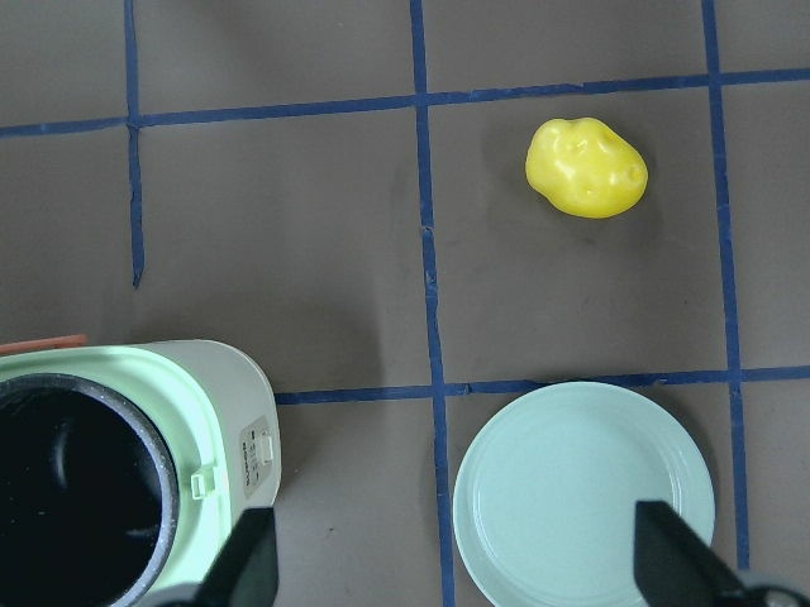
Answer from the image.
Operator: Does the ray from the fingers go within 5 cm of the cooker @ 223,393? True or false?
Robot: False
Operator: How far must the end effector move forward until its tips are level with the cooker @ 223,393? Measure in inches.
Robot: 7.6 in.
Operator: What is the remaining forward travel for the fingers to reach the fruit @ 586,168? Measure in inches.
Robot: 11.0 in in the pointing direction.
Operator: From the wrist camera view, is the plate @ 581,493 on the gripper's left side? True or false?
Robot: False
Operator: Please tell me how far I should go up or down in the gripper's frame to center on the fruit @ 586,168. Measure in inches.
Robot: For the arm to point straight at the fruit @ 586,168, its up/down shift in the gripper's own frame is 5.2 in up.
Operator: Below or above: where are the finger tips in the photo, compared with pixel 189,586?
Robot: In the photo, the finger tips are above pixel 189,586.
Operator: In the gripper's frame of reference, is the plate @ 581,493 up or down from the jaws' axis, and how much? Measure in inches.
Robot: The up/down move of the end effector in its own frame that lines it up with the plate @ 581,493 is 4.8 in down.
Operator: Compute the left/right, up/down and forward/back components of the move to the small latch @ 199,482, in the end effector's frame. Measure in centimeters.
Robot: Move the gripper 12.3 cm left, 5.0 cm down and 14.5 cm forward.
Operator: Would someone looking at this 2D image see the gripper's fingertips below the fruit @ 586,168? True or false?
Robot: True.
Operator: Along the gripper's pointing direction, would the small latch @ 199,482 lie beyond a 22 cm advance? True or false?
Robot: False
